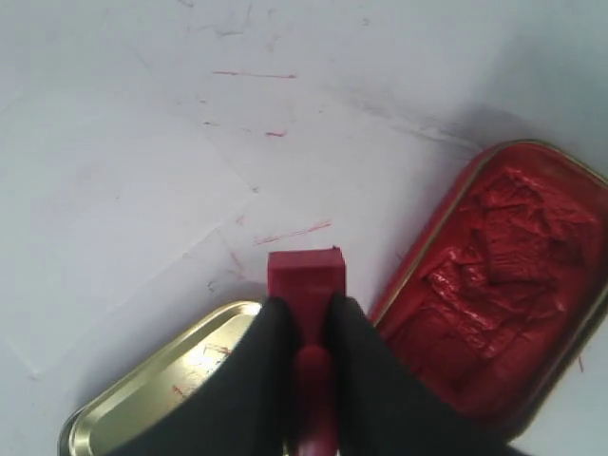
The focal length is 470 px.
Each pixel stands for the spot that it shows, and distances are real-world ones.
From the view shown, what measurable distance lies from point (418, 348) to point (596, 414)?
0.313 feet

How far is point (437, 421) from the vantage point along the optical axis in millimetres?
67

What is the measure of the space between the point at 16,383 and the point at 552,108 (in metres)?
0.29

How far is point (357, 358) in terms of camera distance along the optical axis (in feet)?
0.28

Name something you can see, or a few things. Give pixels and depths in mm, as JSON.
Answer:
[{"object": "white paper", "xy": [124, 199], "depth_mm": 226}]

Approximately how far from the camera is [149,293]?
229 millimetres

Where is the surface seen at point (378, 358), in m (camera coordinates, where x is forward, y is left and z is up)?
(0.086, -0.014, -0.028)

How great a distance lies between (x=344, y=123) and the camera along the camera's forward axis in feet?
0.73

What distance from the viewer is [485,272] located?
0.22 m

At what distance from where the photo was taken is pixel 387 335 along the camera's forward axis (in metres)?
0.22

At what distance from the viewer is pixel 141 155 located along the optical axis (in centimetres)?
22.5

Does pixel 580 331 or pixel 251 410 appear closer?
pixel 251 410

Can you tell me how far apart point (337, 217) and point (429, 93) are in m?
0.07

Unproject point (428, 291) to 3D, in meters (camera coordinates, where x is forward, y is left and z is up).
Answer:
(0.219, -0.059, -0.039)

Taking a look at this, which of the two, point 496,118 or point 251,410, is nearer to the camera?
point 251,410

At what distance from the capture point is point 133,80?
0.731 feet

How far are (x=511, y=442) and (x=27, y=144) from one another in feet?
0.91

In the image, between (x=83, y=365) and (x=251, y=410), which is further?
(x=83, y=365)
